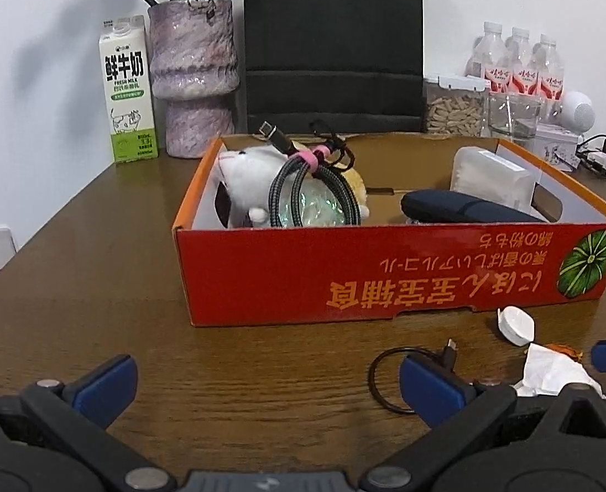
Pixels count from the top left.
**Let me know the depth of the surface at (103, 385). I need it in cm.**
Depth: 11 cm.

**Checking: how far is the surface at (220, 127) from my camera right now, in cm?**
Estimated at 60 cm.

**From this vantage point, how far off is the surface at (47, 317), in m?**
It's about 0.27 m away.

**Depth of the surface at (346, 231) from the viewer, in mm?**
It's roughly 228 mm from the lens.

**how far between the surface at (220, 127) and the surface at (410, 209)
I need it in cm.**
Straight line: 36 cm.

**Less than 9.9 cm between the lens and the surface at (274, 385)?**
No.

